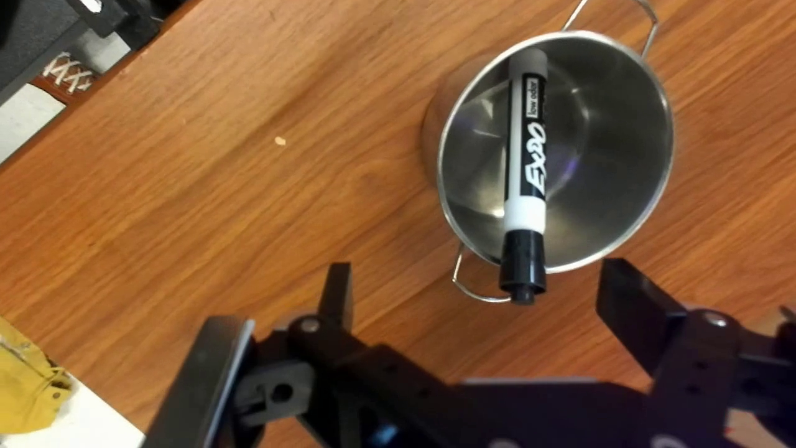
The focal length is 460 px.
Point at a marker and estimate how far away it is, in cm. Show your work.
Location: (525, 155)
Edge pixels: (505, 176), (545, 177)
Apparent size = sqrt((545 - 505)^2 + (177 - 176)^2) = 40 px
Actual size ≈ 1.6 cm
Distance = focal length * actual size / apparent size = 460 * 1.6 / 40 = 18.4 cm
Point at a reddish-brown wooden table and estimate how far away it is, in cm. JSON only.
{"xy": [249, 186], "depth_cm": 24.3}
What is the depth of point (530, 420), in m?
0.081
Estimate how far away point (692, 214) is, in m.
0.263
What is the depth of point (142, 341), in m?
0.267
